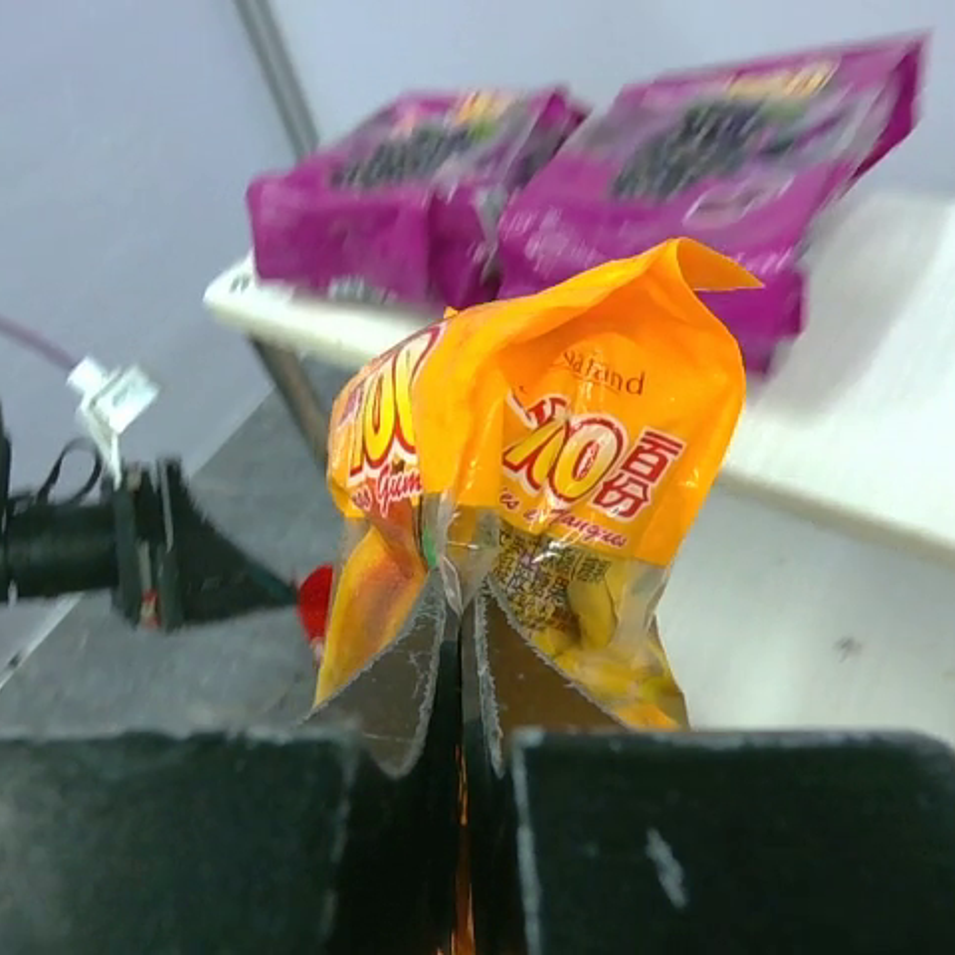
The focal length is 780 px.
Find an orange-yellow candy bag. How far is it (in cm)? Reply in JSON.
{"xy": [536, 442], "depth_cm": 14.6}
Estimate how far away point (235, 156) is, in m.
0.888
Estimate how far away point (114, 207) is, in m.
0.785
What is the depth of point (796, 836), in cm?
3.1
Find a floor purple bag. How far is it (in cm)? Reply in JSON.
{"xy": [725, 158], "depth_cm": 32.2}
